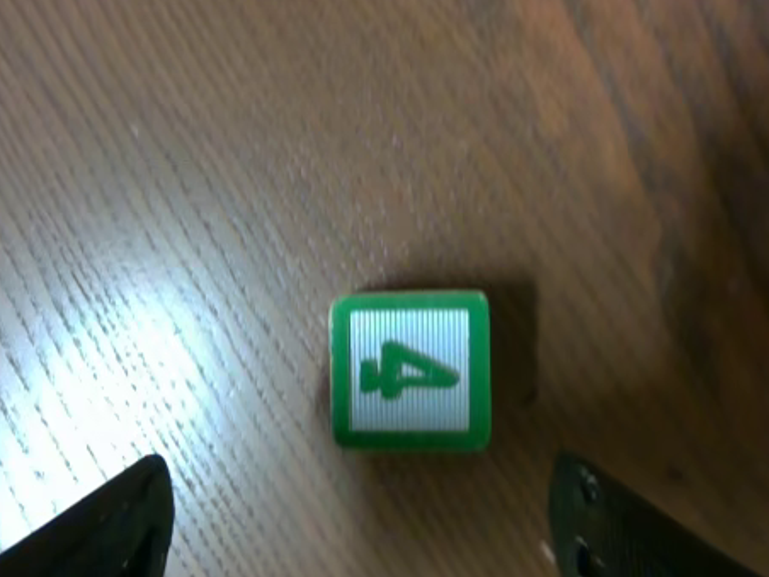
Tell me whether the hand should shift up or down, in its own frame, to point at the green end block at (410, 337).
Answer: Up
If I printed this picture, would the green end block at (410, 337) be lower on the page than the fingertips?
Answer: No
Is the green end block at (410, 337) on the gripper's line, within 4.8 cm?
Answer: Yes
